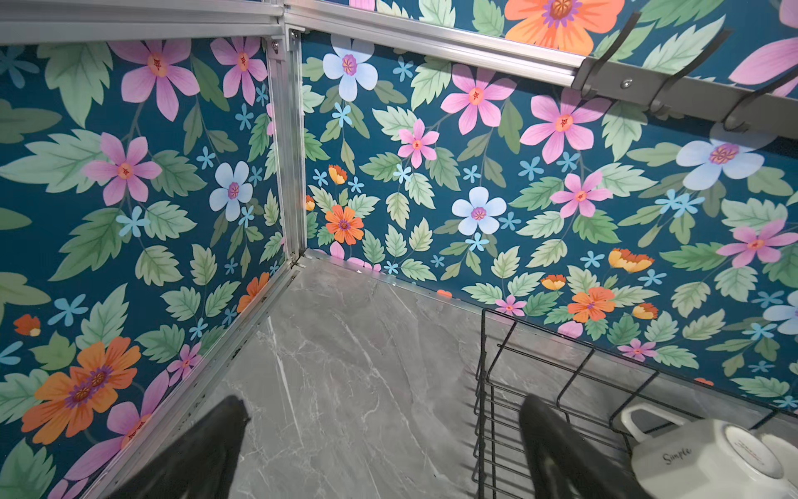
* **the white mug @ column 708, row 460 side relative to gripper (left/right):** right
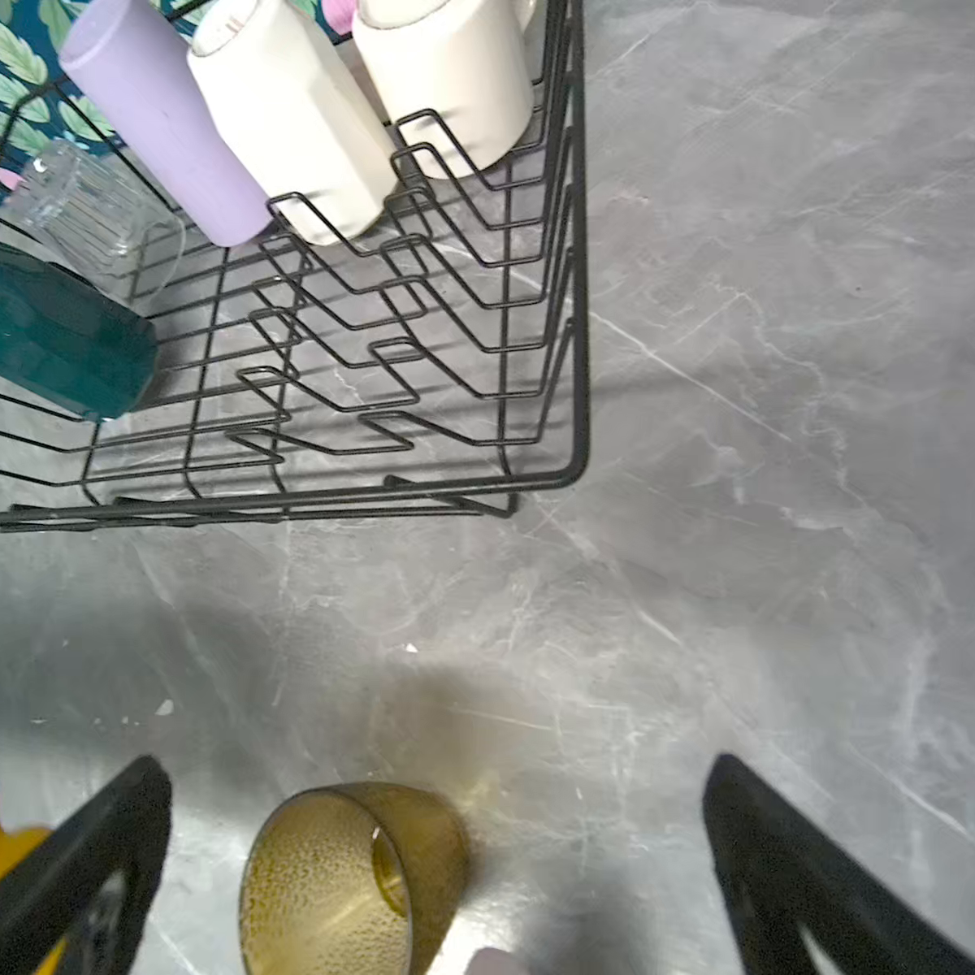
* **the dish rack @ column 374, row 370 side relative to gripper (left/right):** left
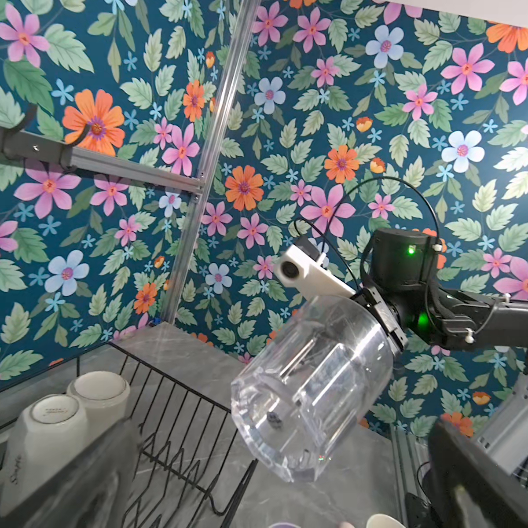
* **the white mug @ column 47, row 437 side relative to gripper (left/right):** left
